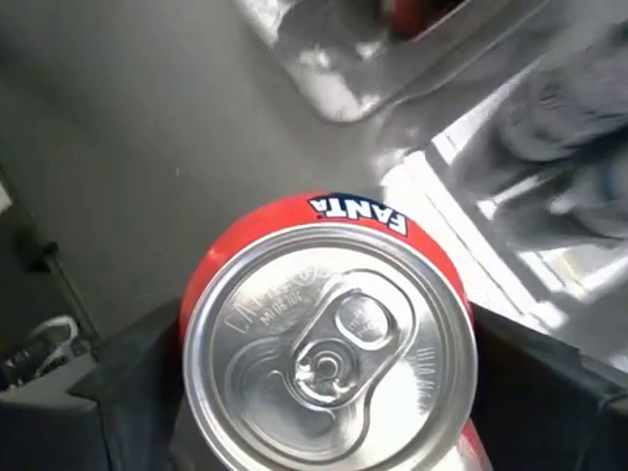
1. What is the distance between the camera and the Fanta can at 327,343?
3.2 inches.
2. What is the distance between the camera and the surface at 552,428?
2.8 inches.
3. What is the distance between the camera and the surface at 272,219?
3.4 inches.
